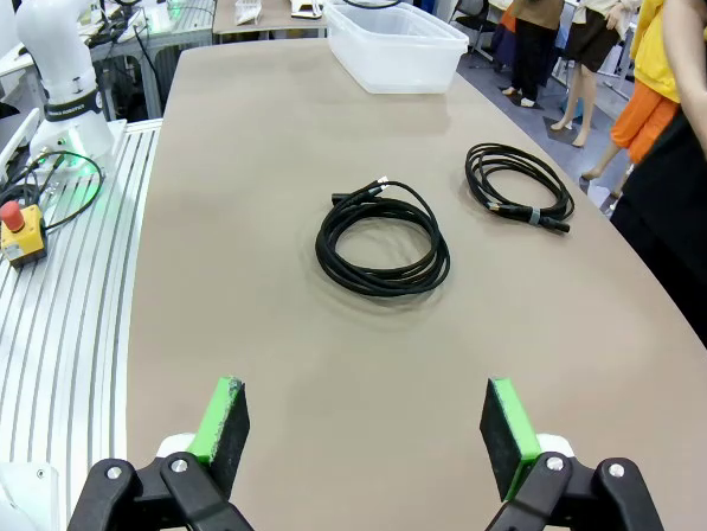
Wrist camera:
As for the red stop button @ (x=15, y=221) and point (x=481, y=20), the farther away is point (x=481, y=20).
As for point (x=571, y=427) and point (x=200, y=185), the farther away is point (x=200, y=185).
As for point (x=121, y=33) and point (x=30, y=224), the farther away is point (x=121, y=33).
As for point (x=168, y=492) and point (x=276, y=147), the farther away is point (x=276, y=147).
